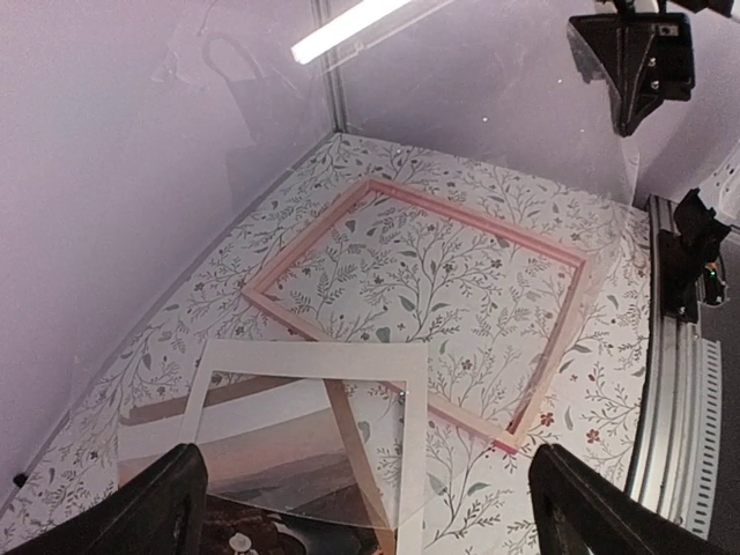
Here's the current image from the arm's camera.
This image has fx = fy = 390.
- farther from camera (point <532, 75> vs point <433, 119>): Point <433, 119>.
- point <406, 120> to point <121, 502> straight line: 87.7 centimeters.
- point <608, 488> depth (from camera): 6.5 centimeters.
- range to point <406, 120>: 83.6 centimeters.
- closer to viewer point <572, 174> vs point <121, 502>: Point <121, 502>.
- dist point <608, 488> to point <532, 75>: 73.2 centimeters.
- real distance point <472, 143> to point <572, 174>: 22.2 centimeters.
- point <472, 143> observed depth: 79.0 centimeters.
